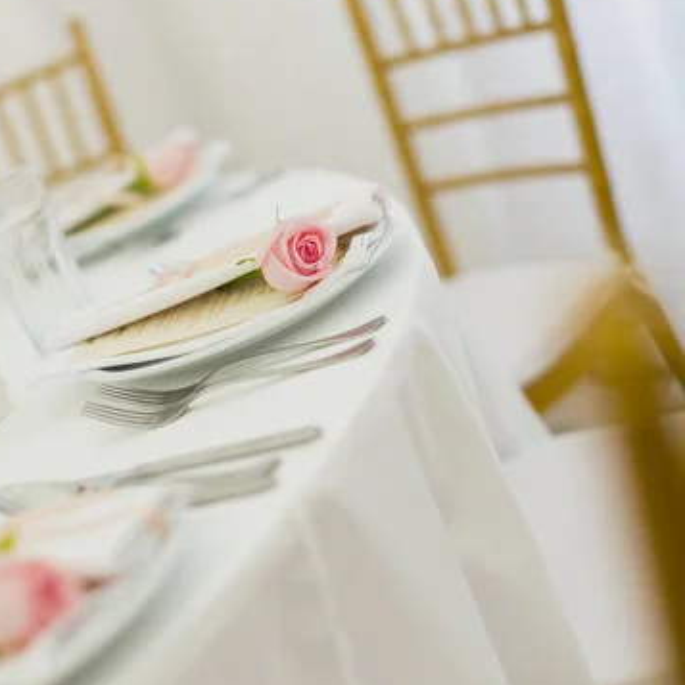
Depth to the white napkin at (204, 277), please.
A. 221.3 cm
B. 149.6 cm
B
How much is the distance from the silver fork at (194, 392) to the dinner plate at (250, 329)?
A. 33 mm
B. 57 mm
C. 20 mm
B
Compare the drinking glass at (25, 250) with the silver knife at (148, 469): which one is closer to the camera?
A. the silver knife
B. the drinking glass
A
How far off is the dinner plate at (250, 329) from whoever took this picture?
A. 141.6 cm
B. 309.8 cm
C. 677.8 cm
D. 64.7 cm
A
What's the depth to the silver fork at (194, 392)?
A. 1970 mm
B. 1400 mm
B
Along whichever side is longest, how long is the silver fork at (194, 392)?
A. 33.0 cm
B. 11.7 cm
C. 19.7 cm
C
